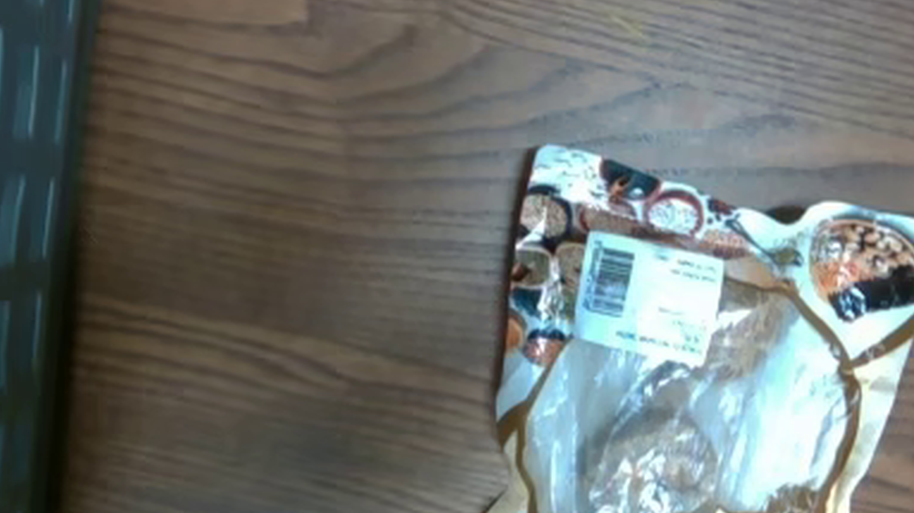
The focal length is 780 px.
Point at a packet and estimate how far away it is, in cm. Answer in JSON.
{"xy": [709, 330], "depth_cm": 27.7}
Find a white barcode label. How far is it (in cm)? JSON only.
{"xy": [650, 285], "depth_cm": 27.4}
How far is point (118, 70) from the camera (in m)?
0.283
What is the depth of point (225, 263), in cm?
29.4
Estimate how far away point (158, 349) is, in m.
0.298
